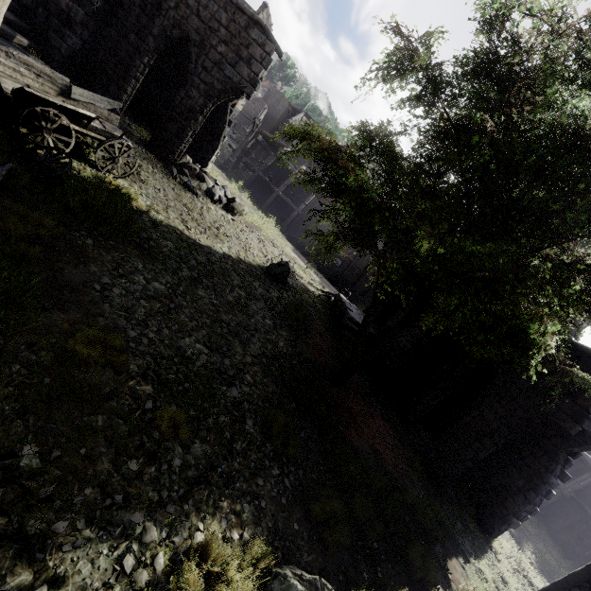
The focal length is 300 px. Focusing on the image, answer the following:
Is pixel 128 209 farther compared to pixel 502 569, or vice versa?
pixel 502 569

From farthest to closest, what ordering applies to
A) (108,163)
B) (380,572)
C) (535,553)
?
(535,553), (108,163), (380,572)

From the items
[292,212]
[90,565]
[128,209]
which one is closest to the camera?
[90,565]

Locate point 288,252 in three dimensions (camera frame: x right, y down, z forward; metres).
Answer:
(-0.46, -3.09, 21.35)

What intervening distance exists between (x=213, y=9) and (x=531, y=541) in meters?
27.6

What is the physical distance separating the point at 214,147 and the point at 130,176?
733 cm

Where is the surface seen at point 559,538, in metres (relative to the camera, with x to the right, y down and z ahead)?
(15.66, 14.40, 17.90)

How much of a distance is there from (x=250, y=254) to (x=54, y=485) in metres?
11.2

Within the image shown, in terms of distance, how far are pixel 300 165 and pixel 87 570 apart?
28.8m

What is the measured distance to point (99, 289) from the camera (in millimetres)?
5796

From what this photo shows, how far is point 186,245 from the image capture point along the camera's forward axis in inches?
376

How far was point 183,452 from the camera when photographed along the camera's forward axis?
180 inches

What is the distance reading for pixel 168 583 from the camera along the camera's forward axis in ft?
11.0

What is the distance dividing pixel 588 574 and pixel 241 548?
25.6 ft

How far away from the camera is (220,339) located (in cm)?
743

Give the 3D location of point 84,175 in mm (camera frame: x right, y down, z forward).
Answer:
(-5647, -3226, 8139)

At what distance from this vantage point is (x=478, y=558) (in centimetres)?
899

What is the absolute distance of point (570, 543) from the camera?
57.1 feet

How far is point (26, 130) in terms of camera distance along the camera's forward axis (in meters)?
7.61

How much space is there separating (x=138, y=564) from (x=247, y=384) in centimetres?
379

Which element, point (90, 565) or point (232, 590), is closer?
point (90, 565)

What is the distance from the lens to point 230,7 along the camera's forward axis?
38.5 ft

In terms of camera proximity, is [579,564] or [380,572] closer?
[380,572]
